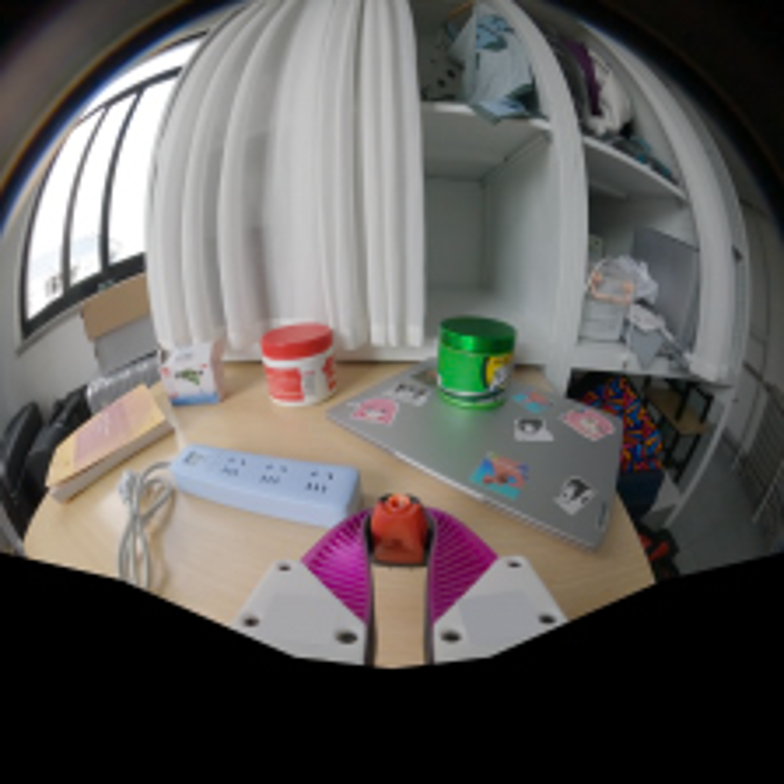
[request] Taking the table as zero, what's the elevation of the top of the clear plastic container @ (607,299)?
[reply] 17 cm.
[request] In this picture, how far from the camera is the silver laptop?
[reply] 26 cm.
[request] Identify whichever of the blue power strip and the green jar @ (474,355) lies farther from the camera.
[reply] The green jar.
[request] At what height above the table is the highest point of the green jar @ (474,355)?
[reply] 10 cm.
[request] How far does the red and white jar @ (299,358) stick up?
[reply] 9 cm.
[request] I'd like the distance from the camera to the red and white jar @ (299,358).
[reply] 35 cm.
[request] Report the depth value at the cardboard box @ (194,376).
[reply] 37 cm.
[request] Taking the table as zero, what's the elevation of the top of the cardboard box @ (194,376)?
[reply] 8 cm.
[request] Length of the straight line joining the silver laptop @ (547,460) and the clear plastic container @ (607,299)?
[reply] 38 cm.
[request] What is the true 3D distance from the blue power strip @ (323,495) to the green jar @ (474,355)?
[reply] 21 cm.
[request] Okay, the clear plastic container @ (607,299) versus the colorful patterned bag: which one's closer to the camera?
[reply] The clear plastic container.
